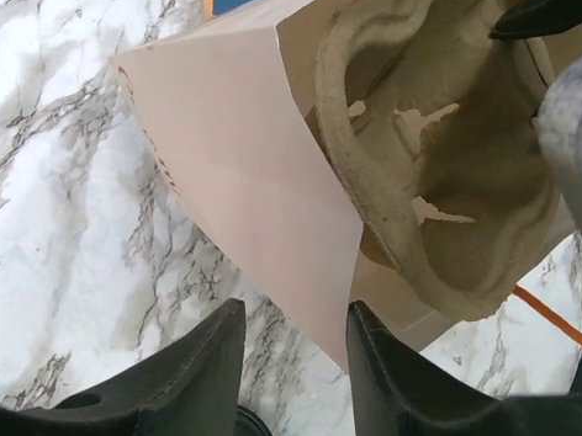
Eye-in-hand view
[request] which of pixel (519, 88) and pixel (179, 362) does the camera see from farther away
[reply] pixel (519, 88)
[request] Pixel (429, 395) vs pixel (376, 100): is the first one nearer the camera?
[reply] yes
[request] Compute the depth of pixel (356, 64) in camera coordinates.
[reply] 6.0 inches
[request] Depth check: which is nearer the camera, pixel (24, 207) or pixel (393, 259)?
[reply] pixel (393, 259)
